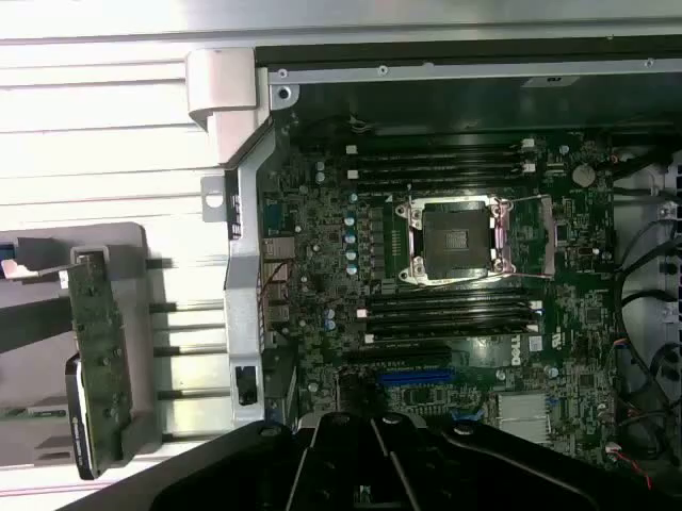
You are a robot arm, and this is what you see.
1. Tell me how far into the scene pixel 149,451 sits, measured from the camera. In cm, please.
approximately 37.0 centimeters
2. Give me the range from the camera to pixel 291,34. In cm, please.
approximately 36.5 centimeters
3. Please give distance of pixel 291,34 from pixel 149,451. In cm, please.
approximately 39.0 centimeters
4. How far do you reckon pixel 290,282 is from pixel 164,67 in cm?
approximately 21.9 centimeters
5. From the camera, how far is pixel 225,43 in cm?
approximately 36.5 centimeters
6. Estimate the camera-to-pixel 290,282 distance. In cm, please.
approximately 35.6 centimeters
